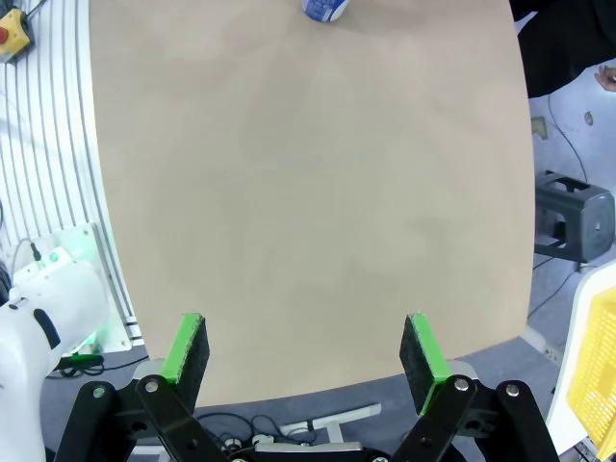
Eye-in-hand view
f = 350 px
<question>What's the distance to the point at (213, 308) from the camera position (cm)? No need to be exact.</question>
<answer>Roughly 43 centimetres from the viewpoint.</answer>
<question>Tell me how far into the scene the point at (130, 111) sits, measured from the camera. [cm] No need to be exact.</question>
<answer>It's about 36 centimetres away.</answer>
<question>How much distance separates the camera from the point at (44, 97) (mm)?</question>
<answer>Around 453 millimetres.</answer>
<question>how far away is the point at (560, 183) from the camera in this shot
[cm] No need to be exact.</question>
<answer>Its depth is about 132 centimetres.</answer>
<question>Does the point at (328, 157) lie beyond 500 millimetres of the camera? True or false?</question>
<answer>false</answer>
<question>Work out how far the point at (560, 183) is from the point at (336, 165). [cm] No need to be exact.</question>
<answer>It comes to 147 centimetres.</answer>
